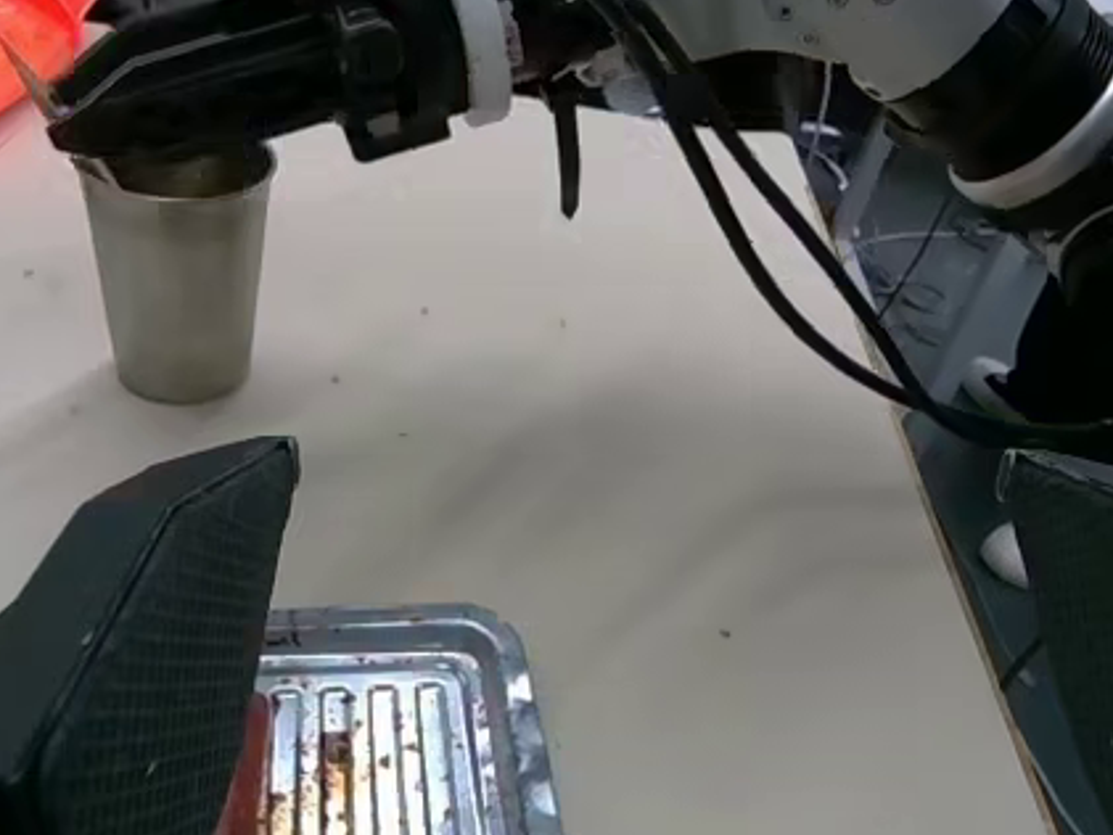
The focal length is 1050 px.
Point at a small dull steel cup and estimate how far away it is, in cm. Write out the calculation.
Pixel: (178, 225)
Endpoints: (101, 290), (261, 267)
Size in pixels = sqrt((261 - 101)**2 + (290 - 267)**2) = 162 px
True size ~ 5.0 cm
Depth = focal length * true size / size in pixels = 1050 * 5.0 / 162 = 32.4 cm
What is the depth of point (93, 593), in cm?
6.8
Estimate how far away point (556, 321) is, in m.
0.44
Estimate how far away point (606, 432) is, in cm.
38.7
